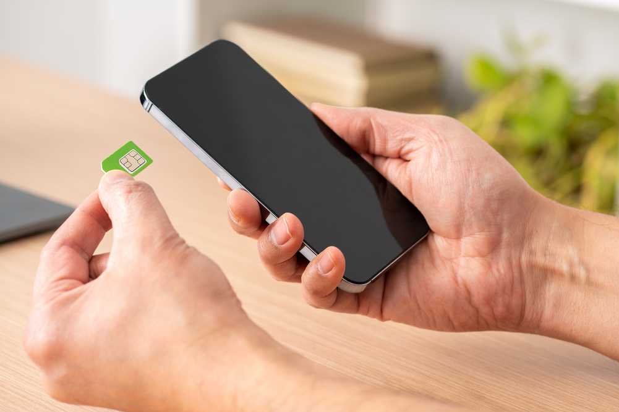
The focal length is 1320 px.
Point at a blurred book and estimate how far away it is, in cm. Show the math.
Pixel: (341, 63)
Edges: (223, 33), (437, 88)
Size in pixels = sqrt((437 - 223)^2 + (88 - 33)^2) = 221 px
True size ≈ 20.7 cm
Depth = focal length * true size / size in pixels = 1320 * 20.7 / 221 = 123.6 cm
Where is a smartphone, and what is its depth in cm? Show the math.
Pixel: (283, 159)
Edges: (171, 67), (404, 254)
Size in pixels = sqrt((404 - 171)^2 + (254 - 67)^2) = 299 px
True size ≈ 13.1 cm
Depth = focal length * true size / size in pixels = 1320 * 13.1 / 299 = 57.8 cm
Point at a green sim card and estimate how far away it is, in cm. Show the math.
Pixel: (127, 160)
Edges: (101, 162), (150, 157)
Size in pixels = sqrt((150 - 101)^2 + (162 - 157)^2) = 49 px
True size ≈ 2.0 cm
Depth = focal length * true size / size in pixels = 1320 * 2.0 / 49 = 53.9 cm
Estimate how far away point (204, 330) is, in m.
0.472
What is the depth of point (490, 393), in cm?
52.7
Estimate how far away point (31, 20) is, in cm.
156.6
